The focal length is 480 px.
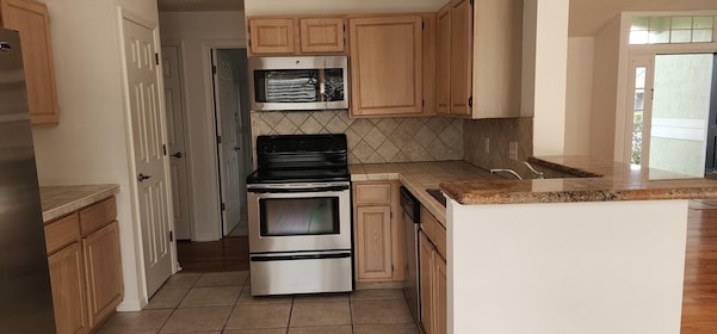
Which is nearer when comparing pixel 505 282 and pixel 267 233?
pixel 505 282

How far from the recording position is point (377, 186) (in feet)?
10.7

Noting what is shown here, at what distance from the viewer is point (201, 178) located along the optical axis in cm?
474

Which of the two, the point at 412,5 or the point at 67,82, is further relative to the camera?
the point at 412,5

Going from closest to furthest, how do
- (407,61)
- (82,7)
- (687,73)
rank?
(82,7) < (407,61) < (687,73)

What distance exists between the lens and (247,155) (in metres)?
6.23

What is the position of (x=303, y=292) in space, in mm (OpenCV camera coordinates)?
(-378, 868, 3270)

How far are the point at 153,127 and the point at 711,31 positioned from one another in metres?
5.60

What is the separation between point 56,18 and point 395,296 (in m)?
2.77

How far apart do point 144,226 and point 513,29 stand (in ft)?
8.79

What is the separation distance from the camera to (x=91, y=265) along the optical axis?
2656 millimetres

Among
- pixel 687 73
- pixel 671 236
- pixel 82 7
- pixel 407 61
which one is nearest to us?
pixel 671 236

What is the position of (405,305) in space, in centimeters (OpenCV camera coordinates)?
(31, 92, 314)

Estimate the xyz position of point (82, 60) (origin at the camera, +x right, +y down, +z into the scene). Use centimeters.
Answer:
(-169, -65, 290)

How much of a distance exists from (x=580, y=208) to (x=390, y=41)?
2215 mm

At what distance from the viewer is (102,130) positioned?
2949 millimetres

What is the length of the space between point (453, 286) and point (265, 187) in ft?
6.16

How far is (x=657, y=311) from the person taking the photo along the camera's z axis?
5.07 feet

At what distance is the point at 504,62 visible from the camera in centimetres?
263

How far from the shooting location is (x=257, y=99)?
344cm

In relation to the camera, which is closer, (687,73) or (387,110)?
(387,110)

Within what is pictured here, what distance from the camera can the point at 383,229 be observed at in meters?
3.30

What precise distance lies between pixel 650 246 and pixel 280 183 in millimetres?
2193
